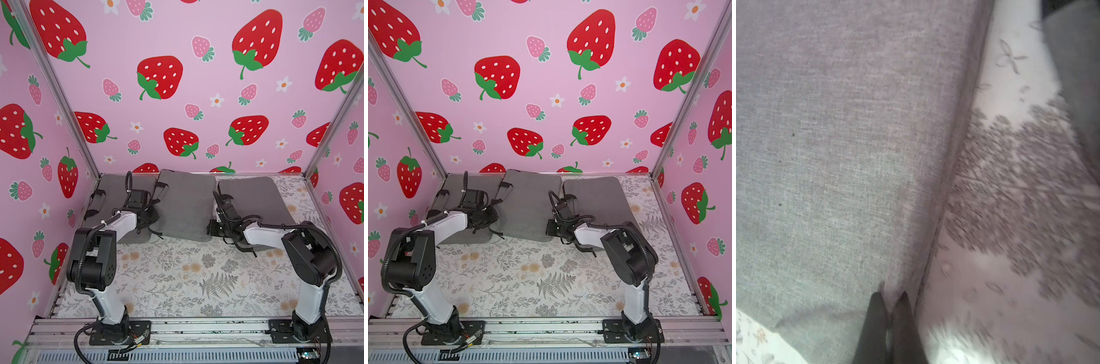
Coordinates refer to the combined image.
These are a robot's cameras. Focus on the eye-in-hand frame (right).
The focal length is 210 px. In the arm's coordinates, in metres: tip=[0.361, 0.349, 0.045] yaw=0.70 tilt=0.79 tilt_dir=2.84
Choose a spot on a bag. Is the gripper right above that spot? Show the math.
Bag: at (802, 147)
Where the gripper would land: (914, 292)
Gap right in the picture: about -0.043 m
Gap up in the picture: about 0.072 m
Picture right, in the arm's axes = (cos(yaw), sin(yaw)) = (cos(0.70), sin(0.70)) = (0.765, 0.644)
Picture up, in the arm's axes = (-sin(yaw), cos(yaw)) = (-0.644, 0.765)
Move = gap right * picture right + gap up * picture up = -0.043 * (0.765, 0.644) + 0.072 * (-0.644, 0.765) = (-0.079, 0.027) m
Target = tip + move = (0.361, 0.349) + (-0.079, 0.027) = (0.282, 0.376) m
Length of the move = sqrt((-0.079)^2 + 0.027^2) = 0.083 m
Lined up (within 0.02 m)? 0.083 >= 0.02, so no
